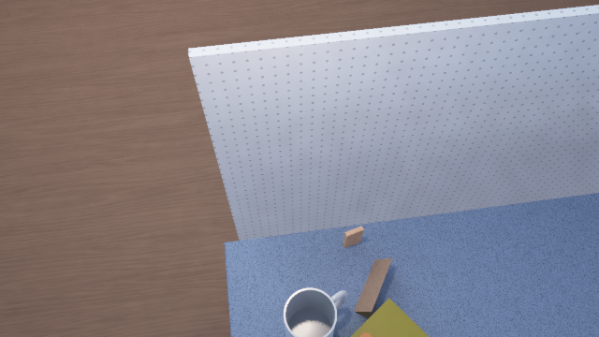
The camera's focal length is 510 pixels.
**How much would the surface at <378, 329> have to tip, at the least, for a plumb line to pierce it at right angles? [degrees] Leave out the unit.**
0

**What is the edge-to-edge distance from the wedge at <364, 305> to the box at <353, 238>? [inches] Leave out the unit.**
1.7

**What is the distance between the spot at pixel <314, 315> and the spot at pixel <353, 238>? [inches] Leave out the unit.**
6.1

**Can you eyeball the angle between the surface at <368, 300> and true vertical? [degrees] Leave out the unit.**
33

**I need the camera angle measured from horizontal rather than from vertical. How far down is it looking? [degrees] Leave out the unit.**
60

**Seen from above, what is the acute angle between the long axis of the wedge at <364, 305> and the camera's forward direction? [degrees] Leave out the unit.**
25

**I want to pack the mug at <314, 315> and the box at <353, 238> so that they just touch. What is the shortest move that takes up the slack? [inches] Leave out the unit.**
4.0

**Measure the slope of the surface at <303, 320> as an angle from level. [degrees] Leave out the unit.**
0

